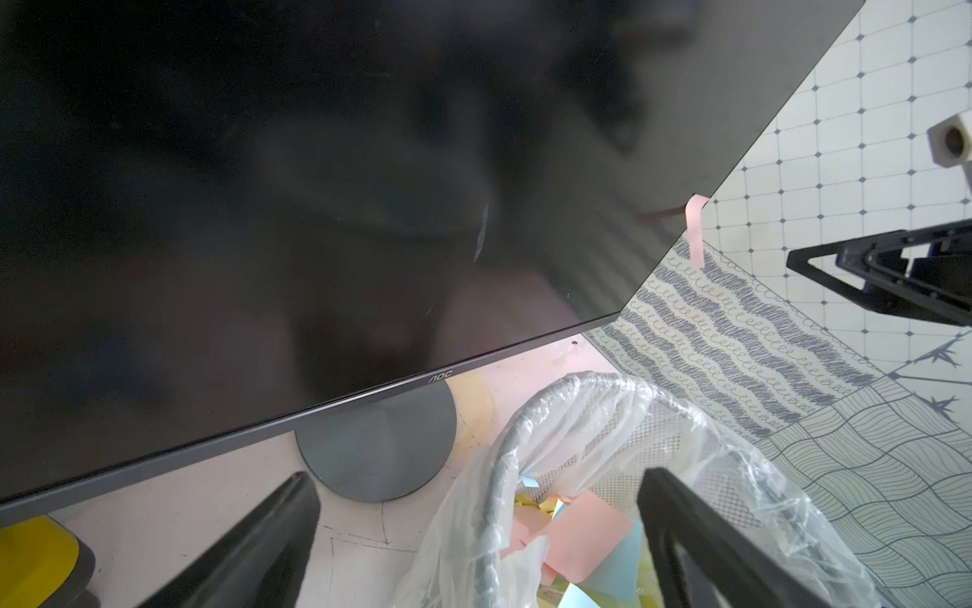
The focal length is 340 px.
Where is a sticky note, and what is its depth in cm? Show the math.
Position in the image: (589, 526)
Edge pixels: (551, 566), (609, 505)
Span in pixels = √((609 − 551)² + (566 − 505)²) = 84 px
Actual span ≈ 6.9 cm
Distance from the camera = focal length × actual span / span in pixels = 340 × 6.9 / 84 = 27.9 cm
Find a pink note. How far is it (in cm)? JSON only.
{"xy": [693, 207], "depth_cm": 36.8}
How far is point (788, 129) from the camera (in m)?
0.475
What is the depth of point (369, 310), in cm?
19.4
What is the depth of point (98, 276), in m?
0.112
